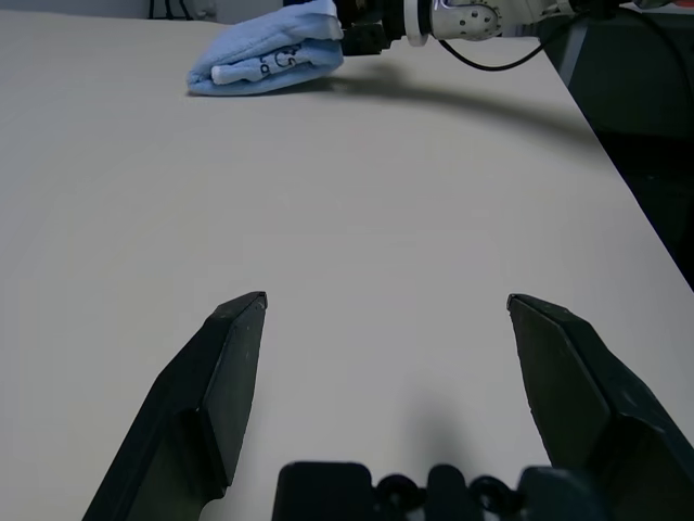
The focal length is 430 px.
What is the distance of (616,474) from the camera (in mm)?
75

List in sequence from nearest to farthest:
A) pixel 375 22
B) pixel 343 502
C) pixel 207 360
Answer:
pixel 343 502, pixel 207 360, pixel 375 22

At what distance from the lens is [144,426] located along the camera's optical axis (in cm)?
7.1

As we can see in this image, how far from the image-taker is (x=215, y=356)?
8.6 centimetres

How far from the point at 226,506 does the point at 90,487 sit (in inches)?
1.92

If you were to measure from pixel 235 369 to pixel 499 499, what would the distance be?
5.8cm

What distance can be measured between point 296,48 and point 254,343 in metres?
0.383

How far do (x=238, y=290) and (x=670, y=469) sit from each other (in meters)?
0.193

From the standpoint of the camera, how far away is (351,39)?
410 millimetres

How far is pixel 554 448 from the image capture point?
3.55 inches

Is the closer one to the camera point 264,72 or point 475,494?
point 475,494

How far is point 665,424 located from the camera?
0.069 meters

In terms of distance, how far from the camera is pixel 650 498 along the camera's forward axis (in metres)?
0.068

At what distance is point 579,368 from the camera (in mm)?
83

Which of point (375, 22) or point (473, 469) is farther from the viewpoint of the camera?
point (375, 22)

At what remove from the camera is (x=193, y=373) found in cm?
8.1

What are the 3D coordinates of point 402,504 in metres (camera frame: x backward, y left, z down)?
(-0.062, -0.008, 0.035)

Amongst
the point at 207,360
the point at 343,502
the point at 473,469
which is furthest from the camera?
the point at 473,469

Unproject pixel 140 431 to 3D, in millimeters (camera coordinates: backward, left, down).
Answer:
(-70, 34, 28)

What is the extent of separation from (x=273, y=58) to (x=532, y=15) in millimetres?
237

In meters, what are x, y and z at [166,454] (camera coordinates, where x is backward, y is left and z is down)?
(-0.070, 0.030, 0.031)

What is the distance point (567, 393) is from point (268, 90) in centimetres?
41.5

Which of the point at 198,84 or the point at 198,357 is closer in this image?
the point at 198,357
